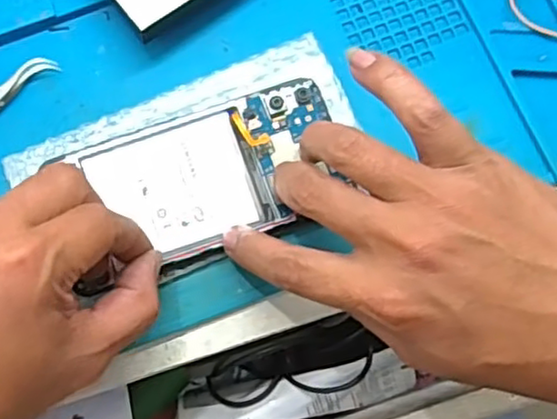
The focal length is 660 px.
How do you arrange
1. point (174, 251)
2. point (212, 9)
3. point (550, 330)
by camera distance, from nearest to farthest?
1. point (550, 330)
2. point (174, 251)
3. point (212, 9)

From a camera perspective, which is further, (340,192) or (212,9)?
(212,9)

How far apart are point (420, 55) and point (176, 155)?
14.9cm

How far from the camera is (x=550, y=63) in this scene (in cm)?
37.7

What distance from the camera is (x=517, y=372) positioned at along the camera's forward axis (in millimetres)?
265

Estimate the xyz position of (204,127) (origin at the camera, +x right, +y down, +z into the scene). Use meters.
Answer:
(-0.039, -0.043, 0.340)

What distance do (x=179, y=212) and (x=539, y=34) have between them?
0.723 feet

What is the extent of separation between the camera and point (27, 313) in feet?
0.766

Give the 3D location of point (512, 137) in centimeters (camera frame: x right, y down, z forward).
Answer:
(12.3, -3.9, 37.0)

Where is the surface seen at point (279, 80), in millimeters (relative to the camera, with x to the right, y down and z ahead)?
(-1, -70, 359)

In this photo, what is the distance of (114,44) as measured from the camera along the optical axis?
1.177 feet

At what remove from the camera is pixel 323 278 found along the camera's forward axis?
28.1 centimetres

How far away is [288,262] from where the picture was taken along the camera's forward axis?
289 millimetres

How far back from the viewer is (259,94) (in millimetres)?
348

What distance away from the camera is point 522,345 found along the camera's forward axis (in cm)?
26.1

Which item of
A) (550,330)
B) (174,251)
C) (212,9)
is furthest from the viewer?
(212,9)

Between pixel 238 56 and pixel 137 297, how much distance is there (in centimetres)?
15.4

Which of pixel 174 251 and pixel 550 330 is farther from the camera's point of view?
pixel 174 251

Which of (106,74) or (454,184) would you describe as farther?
(106,74)

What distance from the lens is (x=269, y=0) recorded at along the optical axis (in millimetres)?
374

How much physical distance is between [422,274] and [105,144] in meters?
0.175

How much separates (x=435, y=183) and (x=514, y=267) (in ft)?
0.140

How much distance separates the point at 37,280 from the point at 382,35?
0.239m
